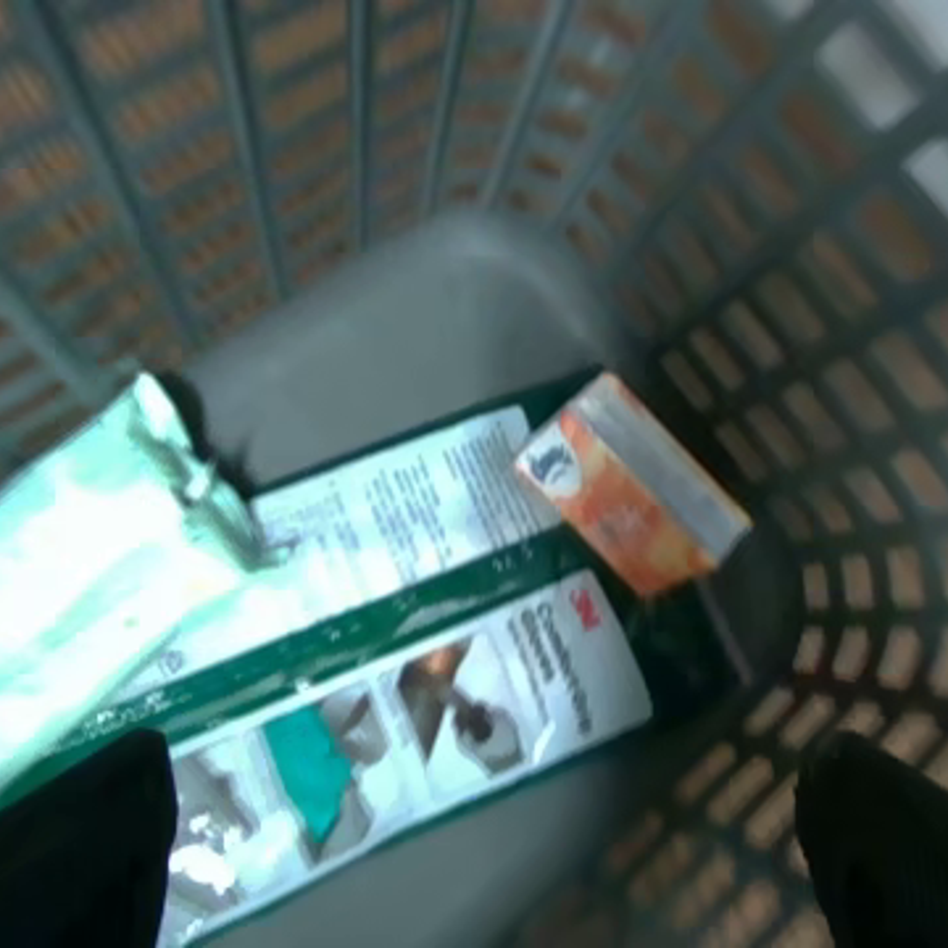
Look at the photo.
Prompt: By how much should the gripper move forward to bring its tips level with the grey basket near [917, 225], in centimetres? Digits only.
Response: 15.6

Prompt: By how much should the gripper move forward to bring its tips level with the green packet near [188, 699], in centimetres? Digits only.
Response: 15.4

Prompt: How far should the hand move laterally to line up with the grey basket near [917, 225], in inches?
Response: 4.5 right

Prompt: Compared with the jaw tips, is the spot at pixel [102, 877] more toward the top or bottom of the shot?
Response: bottom

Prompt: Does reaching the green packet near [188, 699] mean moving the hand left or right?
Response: left

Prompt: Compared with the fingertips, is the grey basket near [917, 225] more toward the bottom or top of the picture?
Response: top

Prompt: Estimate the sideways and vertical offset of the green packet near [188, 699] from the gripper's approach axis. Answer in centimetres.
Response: 9.8 left / 12.2 down

